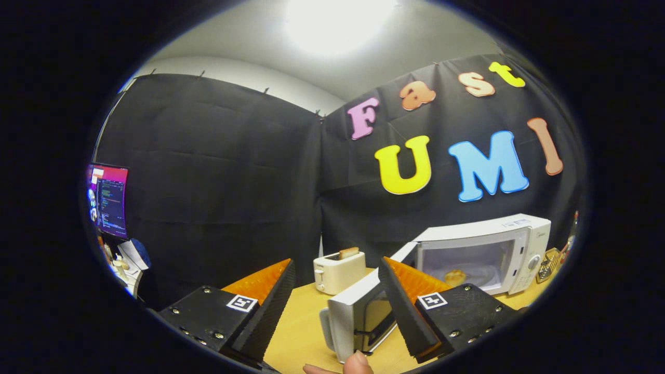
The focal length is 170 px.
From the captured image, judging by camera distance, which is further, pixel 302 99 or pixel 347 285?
pixel 302 99

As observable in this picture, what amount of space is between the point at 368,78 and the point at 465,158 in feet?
6.269

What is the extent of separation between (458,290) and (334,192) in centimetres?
102.1

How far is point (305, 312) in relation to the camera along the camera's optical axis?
0.409 m

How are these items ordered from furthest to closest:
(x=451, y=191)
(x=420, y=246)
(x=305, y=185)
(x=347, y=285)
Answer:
(x=305, y=185), (x=451, y=191), (x=347, y=285), (x=420, y=246)

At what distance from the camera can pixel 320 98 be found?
72.54 inches

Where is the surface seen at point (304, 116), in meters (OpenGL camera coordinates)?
(-0.253, 0.699, -1.204)

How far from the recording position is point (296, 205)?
100.0 centimetres

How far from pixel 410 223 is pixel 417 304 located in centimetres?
73.2

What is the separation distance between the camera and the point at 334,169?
43.38 inches

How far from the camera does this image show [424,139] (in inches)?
28.43

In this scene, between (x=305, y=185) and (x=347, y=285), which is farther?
(x=305, y=185)

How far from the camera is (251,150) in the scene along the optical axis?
86.2 cm

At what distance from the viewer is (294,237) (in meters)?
0.938

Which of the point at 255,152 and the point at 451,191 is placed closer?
the point at 451,191

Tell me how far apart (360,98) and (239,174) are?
1014 millimetres

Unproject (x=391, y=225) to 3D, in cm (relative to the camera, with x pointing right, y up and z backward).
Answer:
(26.8, -18.0, -79.1)

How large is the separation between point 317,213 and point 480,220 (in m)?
0.923

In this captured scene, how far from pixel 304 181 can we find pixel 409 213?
67.4 cm

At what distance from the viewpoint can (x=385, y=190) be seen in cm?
84.1

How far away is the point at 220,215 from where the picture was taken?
685 millimetres

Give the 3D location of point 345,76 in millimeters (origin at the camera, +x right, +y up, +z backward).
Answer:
(117, 1738, -1700)

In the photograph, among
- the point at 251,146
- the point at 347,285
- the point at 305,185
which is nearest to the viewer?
the point at 347,285
